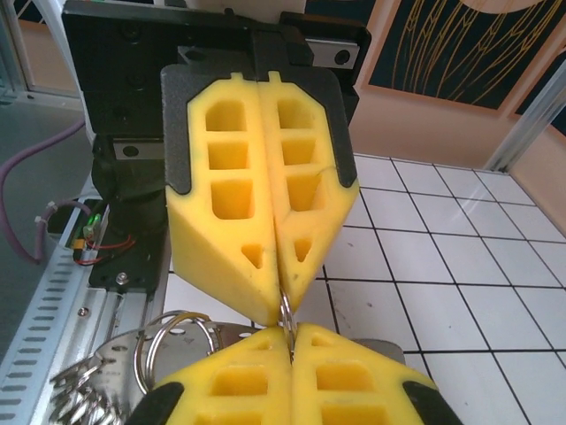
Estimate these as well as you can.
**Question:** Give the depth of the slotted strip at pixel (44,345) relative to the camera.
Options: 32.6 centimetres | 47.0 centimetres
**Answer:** 32.6 centimetres

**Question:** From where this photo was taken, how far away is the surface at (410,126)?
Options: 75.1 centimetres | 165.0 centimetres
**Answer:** 75.1 centimetres

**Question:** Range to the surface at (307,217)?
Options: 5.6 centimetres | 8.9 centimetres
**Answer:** 8.9 centimetres

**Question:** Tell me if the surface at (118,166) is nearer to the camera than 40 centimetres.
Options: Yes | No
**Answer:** Yes

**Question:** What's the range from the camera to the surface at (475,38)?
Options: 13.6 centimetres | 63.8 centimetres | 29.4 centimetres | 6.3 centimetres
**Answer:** 63.8 centimetres

